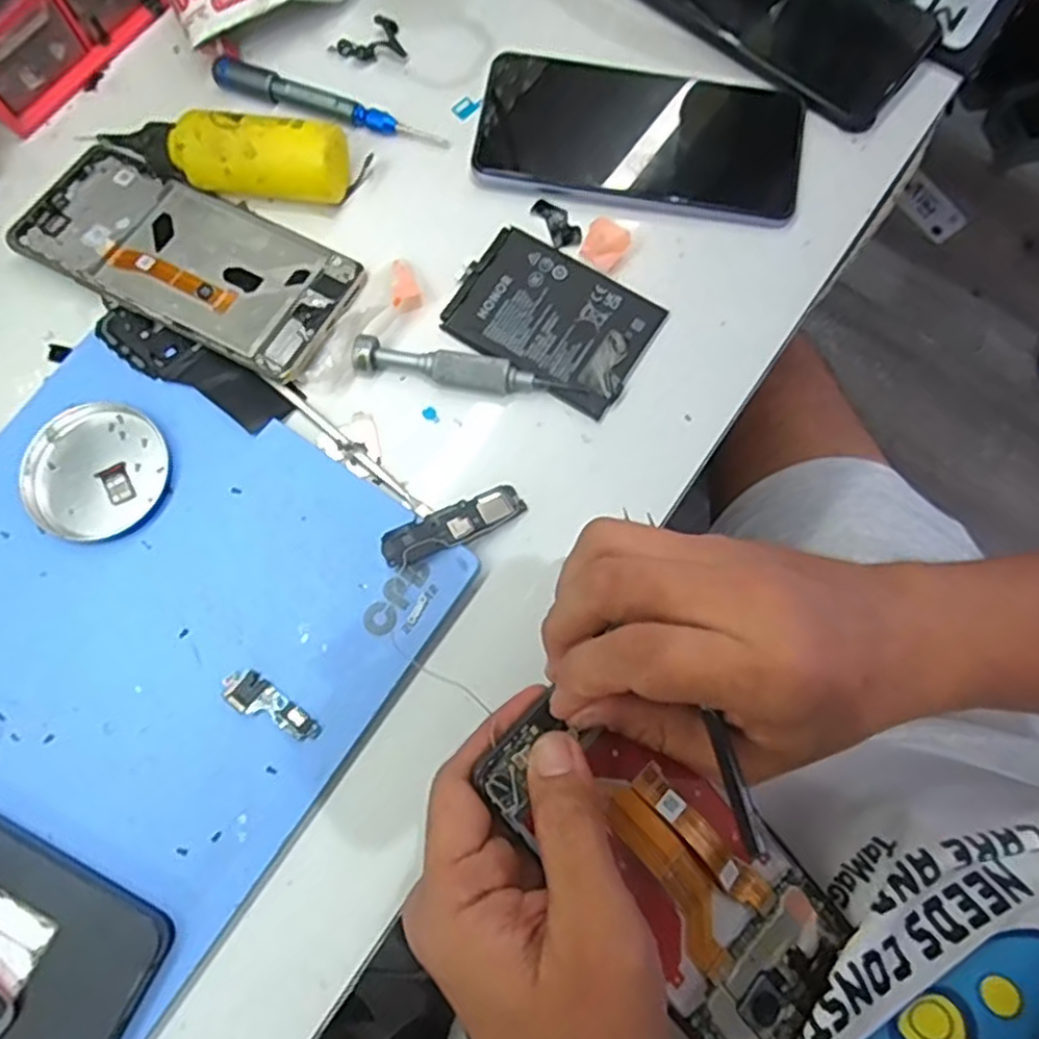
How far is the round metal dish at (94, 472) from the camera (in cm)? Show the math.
Opposite edges: (18, 475), (170, 474)
Real span across the line of sight ≈ 7.0 cm
Span in the image = √((170 − 18)² + (475 − 474)²) = 152 px
Focal length ≈ 740 px
Depth = focal length × real span / span in the image = 740 × 7.0 / 152 = 34.1 cm
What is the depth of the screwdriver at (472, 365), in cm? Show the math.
Opposite edges: (352, 351), (590, 393)
Real span across the line of sight ≈ 11.4 cm
Span in the image = √((590 − 352)² + (393 − 351)²) = 242 px
Depth = focal length × real span / span in the image = 740 × 11.4 / 242 = 34.9 cm
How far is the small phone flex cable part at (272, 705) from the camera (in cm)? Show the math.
Opposite edges: (229, 677), (306, 740)
Real span across the line of sight ≈ 4.2 cm
Span in the image = √((306 − 229)² + (740 − 677)²) = 99 px
Depth = focal length × real span / span in the image = 740 × 4.2 / 99 = 31.4 cm
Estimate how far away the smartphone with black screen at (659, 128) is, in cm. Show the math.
Opposite edges: (479, 117), (801, 163)
Real span across the line of sight ≈ 16.7 cm
Span in the image = √((801 − 479)² + (163 − 117)²) = 325 px
Depth = focal length × real span / span in the image = 740 × 16.7 / 325 = 38.0 cm
